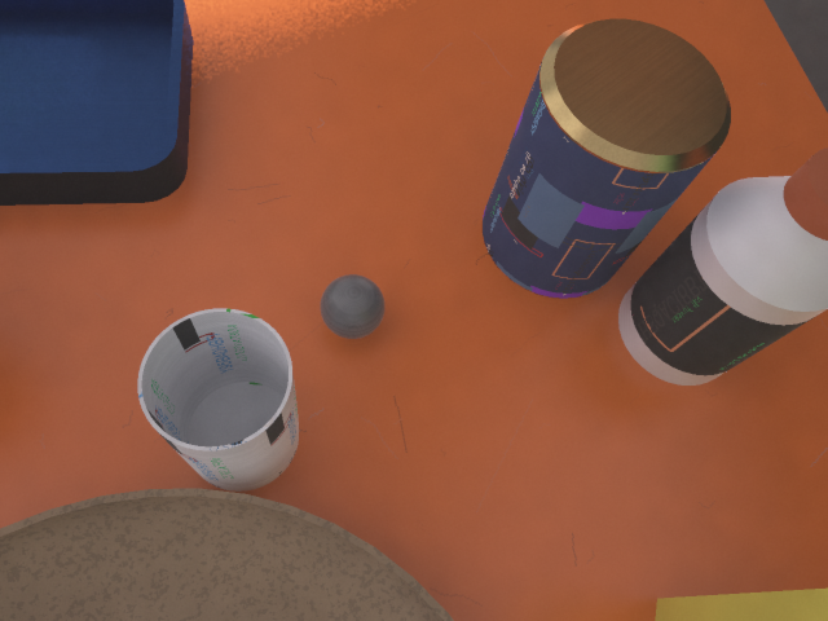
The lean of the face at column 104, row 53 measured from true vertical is 90 degrees.
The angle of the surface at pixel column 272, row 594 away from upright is 90 degrees.
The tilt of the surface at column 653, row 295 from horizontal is 90 degrees.
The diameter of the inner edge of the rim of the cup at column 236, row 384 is 5 centimetres.
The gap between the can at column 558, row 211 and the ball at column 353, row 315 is 6 centimetres.
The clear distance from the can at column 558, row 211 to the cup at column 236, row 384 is 12 centimetres.
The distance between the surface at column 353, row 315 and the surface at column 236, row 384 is 6 centimetres.
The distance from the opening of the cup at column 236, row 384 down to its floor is 7 centimetres.
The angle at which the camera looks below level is 64 degrees.
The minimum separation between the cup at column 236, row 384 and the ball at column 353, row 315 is 3 centimetres.
